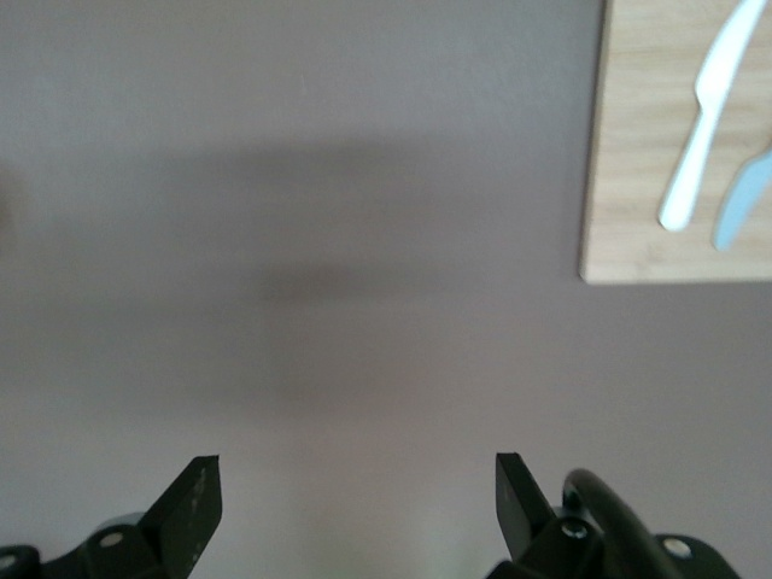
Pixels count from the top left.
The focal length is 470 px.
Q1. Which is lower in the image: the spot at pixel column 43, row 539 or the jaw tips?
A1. The spot at pixel column 43, row 539.

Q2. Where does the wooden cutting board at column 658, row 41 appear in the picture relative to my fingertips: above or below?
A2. Above.

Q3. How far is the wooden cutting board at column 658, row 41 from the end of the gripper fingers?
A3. Around 0.370 metres.

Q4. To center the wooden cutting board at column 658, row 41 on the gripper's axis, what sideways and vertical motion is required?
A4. 0.213 metres right, then 0.223 metres up.

